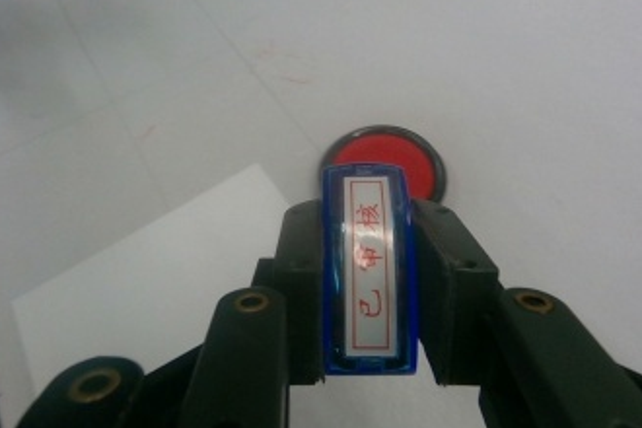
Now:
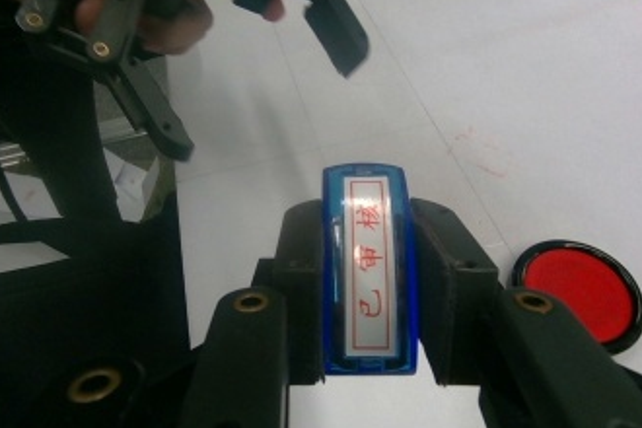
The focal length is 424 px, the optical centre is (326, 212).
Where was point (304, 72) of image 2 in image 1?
[88, 26]
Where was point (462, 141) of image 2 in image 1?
[264, 57]
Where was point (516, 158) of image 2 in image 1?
[320, 61]
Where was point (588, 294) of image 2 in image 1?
hidden
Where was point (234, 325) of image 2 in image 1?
on the gripper
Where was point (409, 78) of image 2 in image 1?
[203, 6]
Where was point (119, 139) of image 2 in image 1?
out of view
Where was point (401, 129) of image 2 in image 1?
[200, 60]
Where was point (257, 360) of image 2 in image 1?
on the gripper
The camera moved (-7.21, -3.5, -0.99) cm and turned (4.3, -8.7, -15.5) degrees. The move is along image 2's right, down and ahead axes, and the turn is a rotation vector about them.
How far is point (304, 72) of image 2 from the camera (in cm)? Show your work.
Same point in image 1: (88, 26)
Lens distortion: small
Without the rotation = (88, 26) rotated by (-4.3, 8.7, 15.5) degrees = (219, 29)
Shift in x = 219 − 304 = -85 px
Pixels from centre = 219 − 326 = -107 px
Depth = (focal length × move right − pixels from centre × move ahead) / shift = (424 × (-7.21) − (-107) × (-0.99)) / (-85) = (-3057.04 − 105.93) / (-85) = -3162.97 / (-85) = 37.2 cm
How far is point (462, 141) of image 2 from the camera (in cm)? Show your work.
Same point in image 1: (264, 57)
Lens distortion: small
Without the rotation = (264, 57) rotated by (-4.3, 8.7, 15.5) degrees = (367, 90)
Shift in x = 367 − 462 = -95 px
Pixels from centre = 367 − 326 = 41 px
Depth = (focal length × move right − pixels from centre × move ahead) / shift = (424 × (-7.21) − 41 × (-0.99)) / (-95) = (-3057.04 − (-40.59)) / (-95) = -3016.45 / (-95) = 31.8 cm
